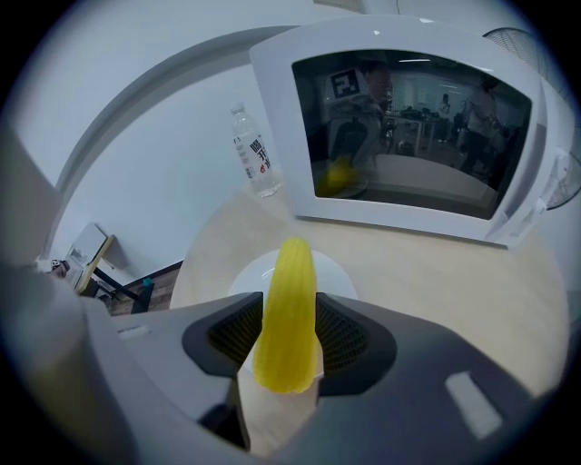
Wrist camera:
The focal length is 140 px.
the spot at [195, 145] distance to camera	715 millimeters
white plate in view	yes
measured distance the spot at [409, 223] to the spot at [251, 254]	250 millimeters
